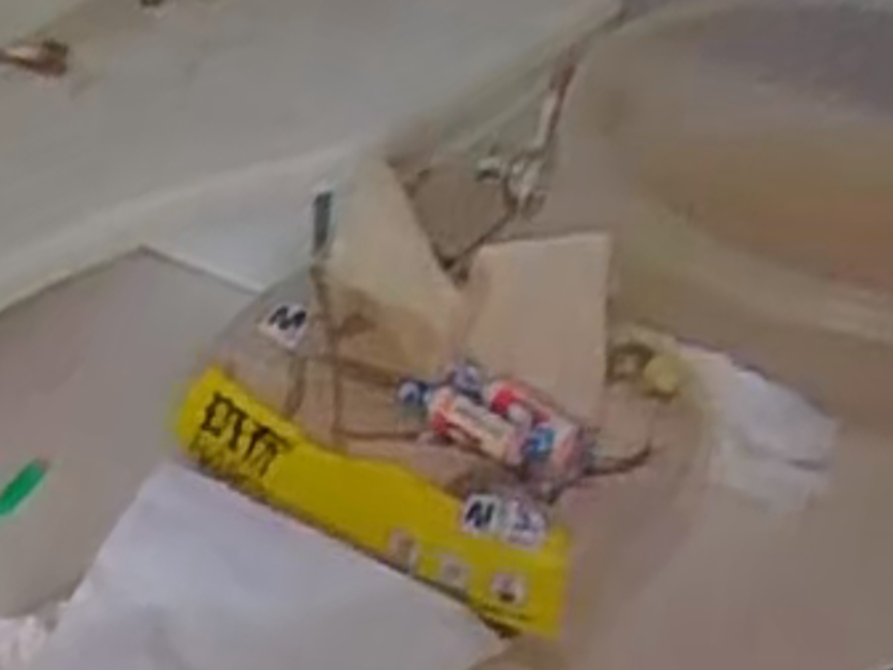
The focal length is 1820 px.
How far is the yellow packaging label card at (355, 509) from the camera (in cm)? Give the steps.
Edges: (185, 391), (566, 597)
Physical size ≈ 14.3 cm
Size in the image = √((566 - 185)² + (597 - 391)²) = 433 px
Distance = focal length · physical size / size in the image = 1820 · 14.3 / 433 = 60.1 cm
